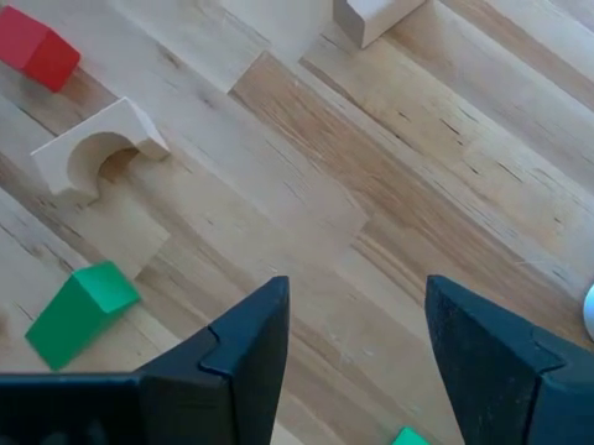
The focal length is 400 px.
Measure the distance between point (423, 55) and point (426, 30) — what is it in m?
0.02

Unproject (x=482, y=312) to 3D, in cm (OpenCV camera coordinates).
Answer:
(3.8, 1.8, 7.9)

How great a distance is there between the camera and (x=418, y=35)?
253 mm

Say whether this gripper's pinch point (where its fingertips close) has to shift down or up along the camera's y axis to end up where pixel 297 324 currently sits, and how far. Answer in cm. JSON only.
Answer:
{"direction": "down", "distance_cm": 4.2}

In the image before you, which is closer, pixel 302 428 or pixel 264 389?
pixel 264 389

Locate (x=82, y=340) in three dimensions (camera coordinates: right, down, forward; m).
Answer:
(-0.120, 0.066, 0.233)

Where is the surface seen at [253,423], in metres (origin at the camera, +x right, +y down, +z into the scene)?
(-0.008, 0.036, 0.072)

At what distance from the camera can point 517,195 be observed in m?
0.24

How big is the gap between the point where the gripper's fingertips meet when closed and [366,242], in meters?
0.14

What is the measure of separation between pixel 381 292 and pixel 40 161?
0.20 m

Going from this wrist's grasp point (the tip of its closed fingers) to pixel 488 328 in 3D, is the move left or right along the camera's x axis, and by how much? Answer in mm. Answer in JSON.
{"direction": "right", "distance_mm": 17}

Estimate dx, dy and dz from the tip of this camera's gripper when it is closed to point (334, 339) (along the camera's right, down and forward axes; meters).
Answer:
(0.004, 0.050, 0.128)

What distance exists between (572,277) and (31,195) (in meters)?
0.33

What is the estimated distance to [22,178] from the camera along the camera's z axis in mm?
261

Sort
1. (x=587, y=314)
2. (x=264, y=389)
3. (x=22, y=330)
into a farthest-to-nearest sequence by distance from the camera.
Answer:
(x=22, y=330)
(x=587, y=314)
(x=264, y=389)

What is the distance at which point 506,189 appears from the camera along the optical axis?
0.24m

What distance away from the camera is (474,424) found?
3.04 inches

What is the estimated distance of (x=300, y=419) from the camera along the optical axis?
23.2 centimetres

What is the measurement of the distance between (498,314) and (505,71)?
22.4 centimetres

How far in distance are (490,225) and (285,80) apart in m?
0.16

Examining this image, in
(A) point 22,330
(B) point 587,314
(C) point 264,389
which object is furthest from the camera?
(A) point 22,330

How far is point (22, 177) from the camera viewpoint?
0.26m

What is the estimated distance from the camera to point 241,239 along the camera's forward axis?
0.809 ft

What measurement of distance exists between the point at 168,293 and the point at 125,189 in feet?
0.23

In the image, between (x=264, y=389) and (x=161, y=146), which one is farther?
(x=161, y=146)

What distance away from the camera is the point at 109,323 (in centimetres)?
24.0

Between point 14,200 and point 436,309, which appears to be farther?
point 14,200
